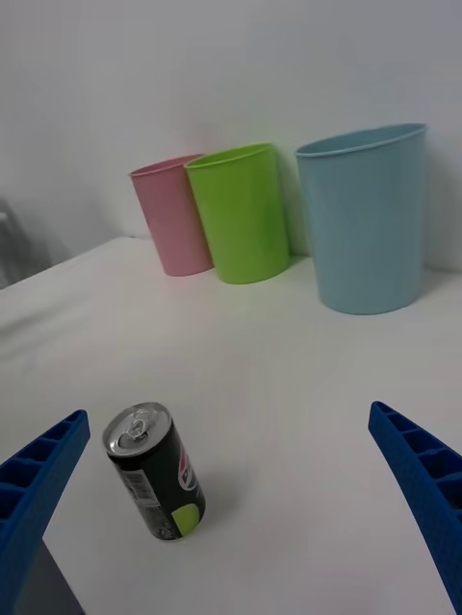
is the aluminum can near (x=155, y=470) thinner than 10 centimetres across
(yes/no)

Yes.

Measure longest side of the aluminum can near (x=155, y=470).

11.2 centimetres.

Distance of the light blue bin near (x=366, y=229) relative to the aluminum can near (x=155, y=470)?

36.4 centimetres.

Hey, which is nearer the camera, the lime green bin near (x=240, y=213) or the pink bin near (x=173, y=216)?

The lime green bin.

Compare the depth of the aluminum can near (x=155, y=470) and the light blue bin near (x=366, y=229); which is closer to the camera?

The aluminum can.

